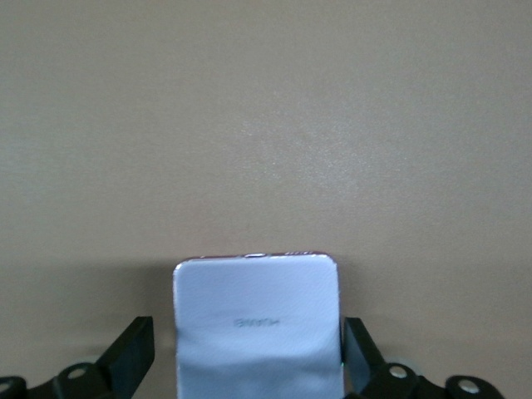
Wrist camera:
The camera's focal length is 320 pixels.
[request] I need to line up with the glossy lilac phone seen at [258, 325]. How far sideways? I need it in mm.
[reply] right by 6 millimetres
